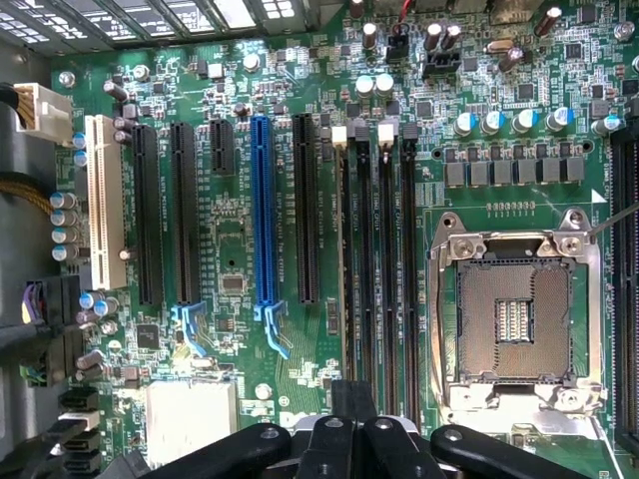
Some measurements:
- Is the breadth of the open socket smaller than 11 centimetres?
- Yes.
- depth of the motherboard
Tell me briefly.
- From the viewpoint of this photo, the motherboard is 20.0 centimetres away.
